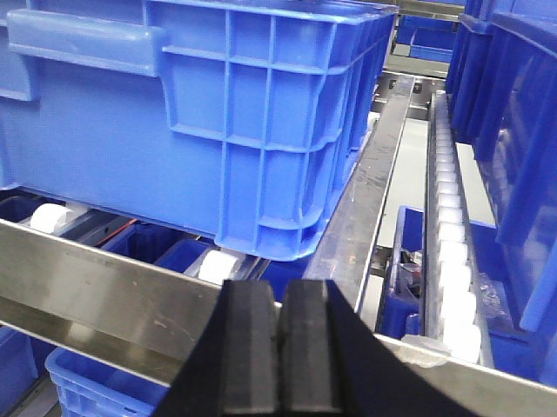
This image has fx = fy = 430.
Q: Pick the farther one: the point at (466, 45) or the steel shelf rail at (104, 296).
A: point at (466, 45)
Q: Can you tell if the point at (440, 168) is closer to the camera than the point at (511, 22)? Write 1 for yes and 0 for no.
A: 0
